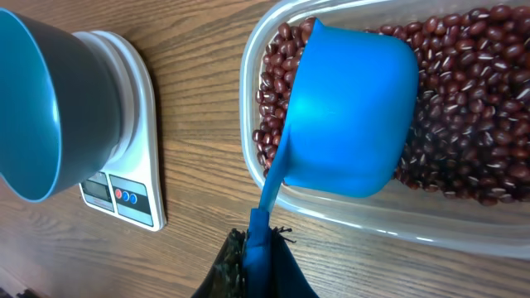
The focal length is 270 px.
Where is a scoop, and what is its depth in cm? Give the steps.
Position in the image: (354, 91)
Opposite edges: (288, 112), (404, 146)
Size in the image = sqrt((404 - 288)**2 + (146 - 112)**2) = 121 px
Real size ~ 5.1 cm
Depth = focal length * real size / size in the image = 270 * 5.1 / 121 = 11.4 cm
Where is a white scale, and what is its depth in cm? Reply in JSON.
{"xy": [122, 193], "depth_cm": 31.8}
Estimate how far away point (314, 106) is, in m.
0.110
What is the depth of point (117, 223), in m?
0.369
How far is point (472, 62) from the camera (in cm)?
12.4
